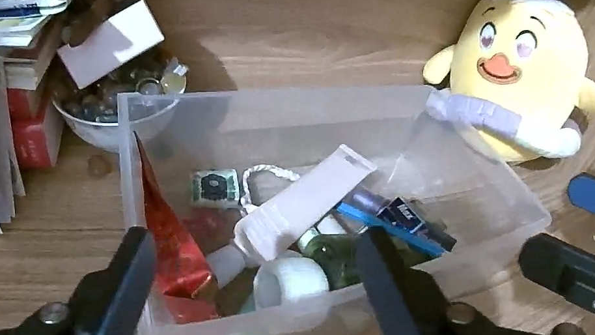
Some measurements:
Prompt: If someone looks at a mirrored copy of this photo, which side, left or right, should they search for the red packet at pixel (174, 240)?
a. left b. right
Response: b

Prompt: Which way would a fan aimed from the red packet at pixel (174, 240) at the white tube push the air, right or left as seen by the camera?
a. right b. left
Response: a

